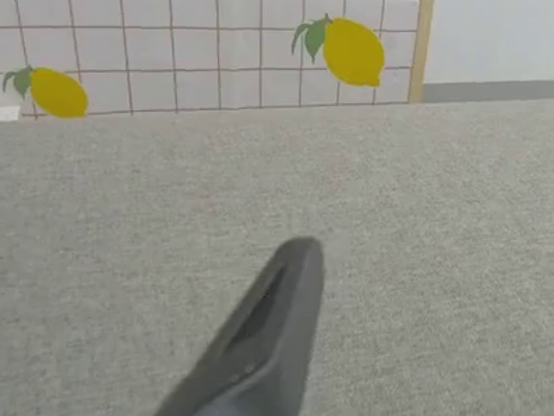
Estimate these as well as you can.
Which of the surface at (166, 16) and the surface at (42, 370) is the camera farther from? Between the surface at (166, 16) and the surface at (42, 370), the more distant from the lens is the surface at (166, 16).
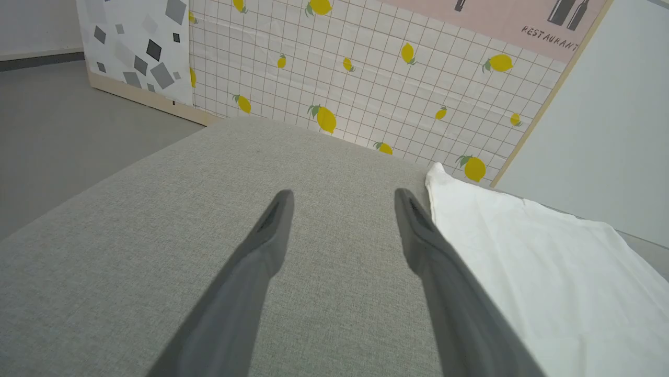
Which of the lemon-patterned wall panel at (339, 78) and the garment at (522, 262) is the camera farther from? Between the lemon-patterned wall panel at (339, 78) and the garment at (522, 262), the more distant from the lens is the lemon-patterned wall panel.
